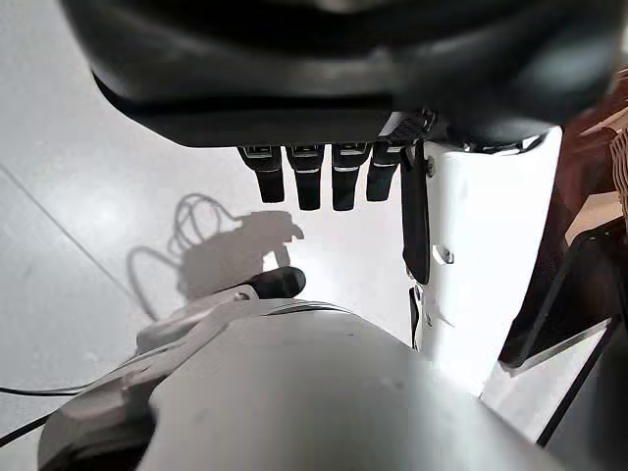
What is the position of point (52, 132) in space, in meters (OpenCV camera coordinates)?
(-0.236, -0.084, 0.275)

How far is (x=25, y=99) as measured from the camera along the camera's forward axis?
10.63 inches

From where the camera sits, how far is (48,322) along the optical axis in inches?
10.63

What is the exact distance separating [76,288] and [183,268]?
0.290ft

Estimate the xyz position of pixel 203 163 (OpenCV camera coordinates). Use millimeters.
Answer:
(-117, -65, 311)

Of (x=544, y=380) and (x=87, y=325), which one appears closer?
(x=87, y=325)

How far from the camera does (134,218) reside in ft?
0.96

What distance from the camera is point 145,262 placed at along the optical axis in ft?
0.96

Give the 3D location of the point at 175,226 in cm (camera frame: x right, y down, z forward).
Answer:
(-14.0, -0.4, 30.1)

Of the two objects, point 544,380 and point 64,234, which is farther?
point 544,380

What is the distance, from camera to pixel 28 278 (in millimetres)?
267

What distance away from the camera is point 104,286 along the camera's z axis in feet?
0.93

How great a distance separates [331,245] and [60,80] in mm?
289

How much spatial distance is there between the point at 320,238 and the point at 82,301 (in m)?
0.22

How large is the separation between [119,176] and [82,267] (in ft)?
0.28

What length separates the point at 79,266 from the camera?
27.8 centimetres

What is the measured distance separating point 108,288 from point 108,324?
31mm

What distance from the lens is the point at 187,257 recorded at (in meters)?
0.30

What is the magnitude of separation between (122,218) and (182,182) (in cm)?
6.1

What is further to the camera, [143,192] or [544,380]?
[544,380]

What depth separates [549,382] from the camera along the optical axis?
0.49 metres
